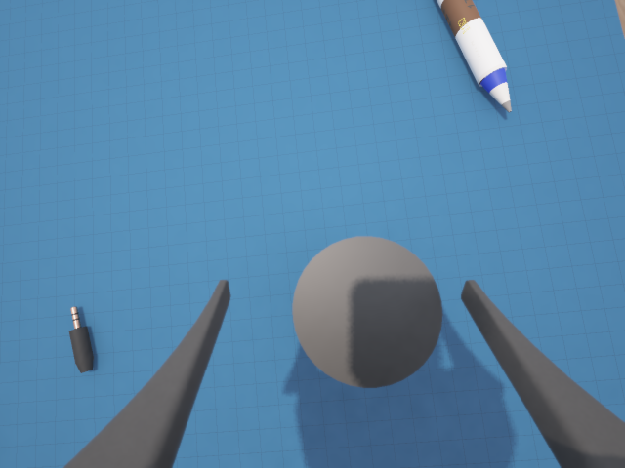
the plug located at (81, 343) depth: 188 mm
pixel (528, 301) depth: 179 mm
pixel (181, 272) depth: 197 mm
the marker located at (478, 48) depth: 185 mm
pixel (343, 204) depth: 194 mm
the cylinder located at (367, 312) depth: 105 mm
